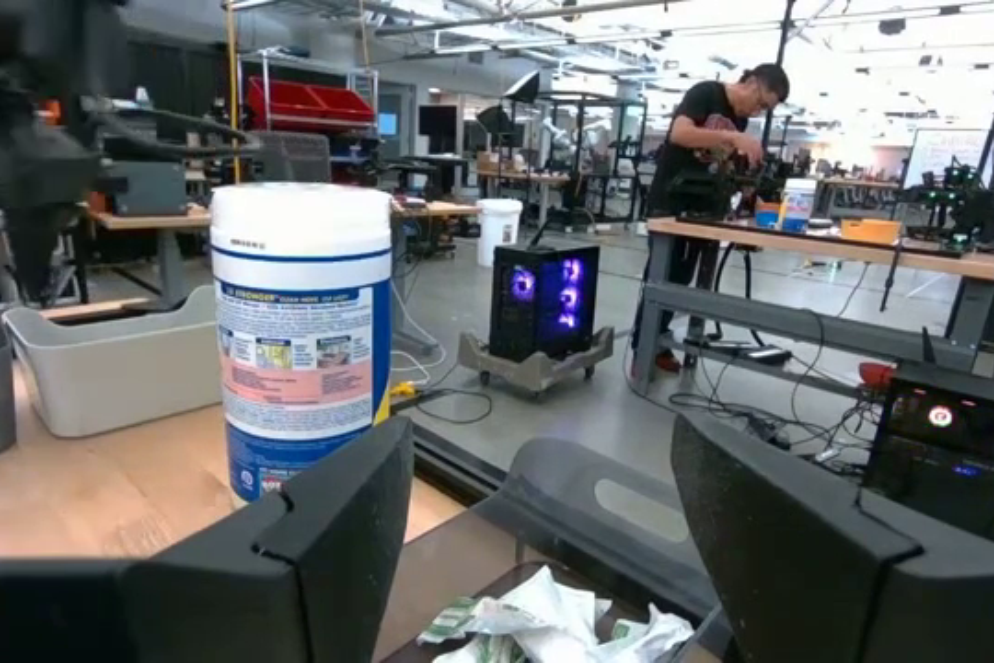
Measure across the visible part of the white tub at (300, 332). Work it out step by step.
Actual span ≈ 10.4 cm
Edges: (218, 344), (391, 337)
Apparent span = √((391 − 218)² + (344 − 337)²) = 173 px
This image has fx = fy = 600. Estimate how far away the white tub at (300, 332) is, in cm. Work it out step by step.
Distance = focal length × actual span ÷ apparent span = 600 × 10.4 ÷ 173 = 36.1 cm
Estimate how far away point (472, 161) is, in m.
4.897
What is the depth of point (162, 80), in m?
4.337
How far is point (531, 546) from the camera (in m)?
0.374
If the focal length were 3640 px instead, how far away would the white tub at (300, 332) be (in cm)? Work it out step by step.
Distance = focal length × actual span ÷ apparent span = 3640 × 10.4 ÷ 173 = 218.8 cm
